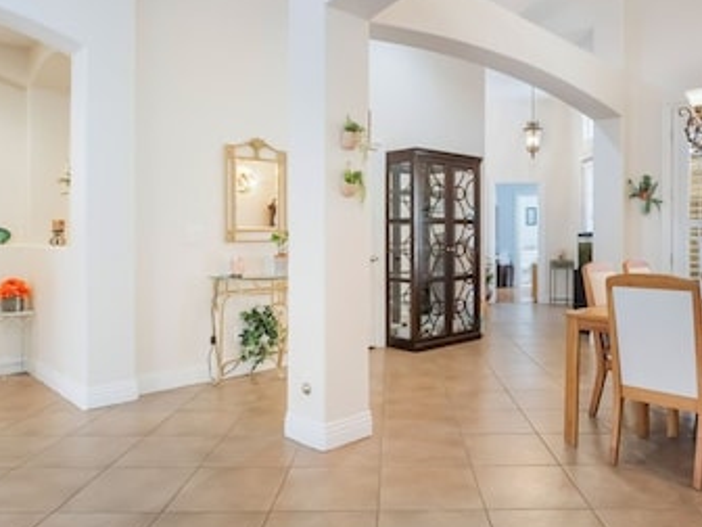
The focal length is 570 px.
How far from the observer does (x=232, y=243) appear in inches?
186

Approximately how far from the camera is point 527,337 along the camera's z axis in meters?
6.25

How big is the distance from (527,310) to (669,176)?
11.7 ft

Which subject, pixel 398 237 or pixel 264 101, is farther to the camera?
pixel 398 237

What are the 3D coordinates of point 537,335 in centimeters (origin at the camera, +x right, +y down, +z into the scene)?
(217, 83, 636)

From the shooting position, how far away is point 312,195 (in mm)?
3110

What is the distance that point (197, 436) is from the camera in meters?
3.34

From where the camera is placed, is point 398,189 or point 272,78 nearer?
point 272,78

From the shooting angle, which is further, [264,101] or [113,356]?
[264,101]

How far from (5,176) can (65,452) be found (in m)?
3.15

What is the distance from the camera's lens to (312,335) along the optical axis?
3.13 metres

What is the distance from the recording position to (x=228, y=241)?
185 inches

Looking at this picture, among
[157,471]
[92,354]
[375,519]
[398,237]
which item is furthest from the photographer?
[398,237]

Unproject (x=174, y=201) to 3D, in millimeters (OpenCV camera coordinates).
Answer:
(-1289, -459, 4427)

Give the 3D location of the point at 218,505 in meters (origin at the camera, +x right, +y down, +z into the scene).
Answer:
(-0.54, 1.01, 2.47)

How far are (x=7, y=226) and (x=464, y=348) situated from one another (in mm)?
4331

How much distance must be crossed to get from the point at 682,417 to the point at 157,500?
3061 millimetres

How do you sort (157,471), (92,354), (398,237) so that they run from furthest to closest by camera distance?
(398,237) > (92,354) > (157,471)

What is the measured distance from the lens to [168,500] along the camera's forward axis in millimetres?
2531

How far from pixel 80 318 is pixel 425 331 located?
3.11m

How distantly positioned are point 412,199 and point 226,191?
196 centimetres

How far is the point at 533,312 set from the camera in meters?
8.31

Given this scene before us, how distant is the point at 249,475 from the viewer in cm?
275
